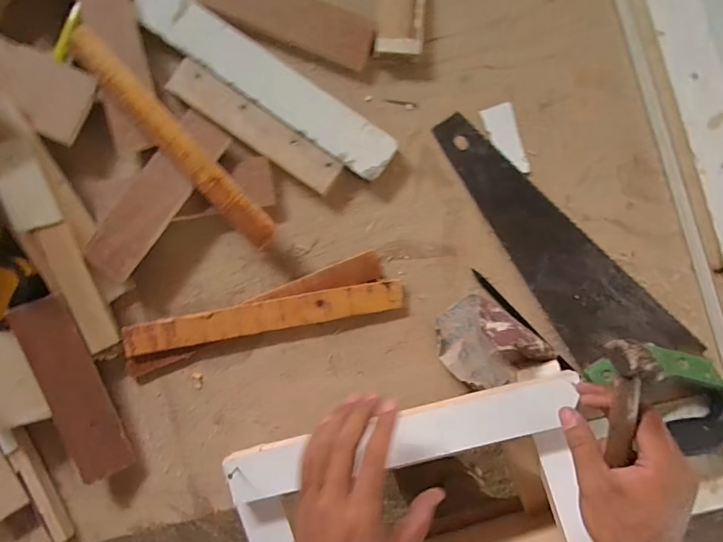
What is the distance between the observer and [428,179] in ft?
1.516

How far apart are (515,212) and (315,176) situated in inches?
8.56

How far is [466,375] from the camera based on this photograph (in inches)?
17.81

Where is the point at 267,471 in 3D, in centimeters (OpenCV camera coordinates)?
(-9.9, 21.0, 42.8)

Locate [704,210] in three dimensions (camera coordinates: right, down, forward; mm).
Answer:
(338, -61, 447)

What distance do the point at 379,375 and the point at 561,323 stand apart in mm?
200

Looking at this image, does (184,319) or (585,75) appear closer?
(184,319)

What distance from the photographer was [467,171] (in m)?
0.467

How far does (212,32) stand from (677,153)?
1.645 feet

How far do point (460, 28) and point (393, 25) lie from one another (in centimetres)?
7.5

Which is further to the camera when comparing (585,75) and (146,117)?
(585,75)

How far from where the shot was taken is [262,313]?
440mm

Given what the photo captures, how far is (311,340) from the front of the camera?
45.2 cm

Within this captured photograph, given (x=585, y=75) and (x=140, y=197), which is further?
(x=585, y=75)

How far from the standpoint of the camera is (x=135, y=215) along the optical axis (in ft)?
1.372

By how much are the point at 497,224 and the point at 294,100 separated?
0.840ft

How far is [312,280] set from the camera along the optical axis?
0.449 m

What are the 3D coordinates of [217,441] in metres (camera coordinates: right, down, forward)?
(-0.160, 0.188, 0.446)

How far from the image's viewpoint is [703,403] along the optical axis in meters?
0.470

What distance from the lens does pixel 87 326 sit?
0.417 meters

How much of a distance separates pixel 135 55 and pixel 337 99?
0.721 ft
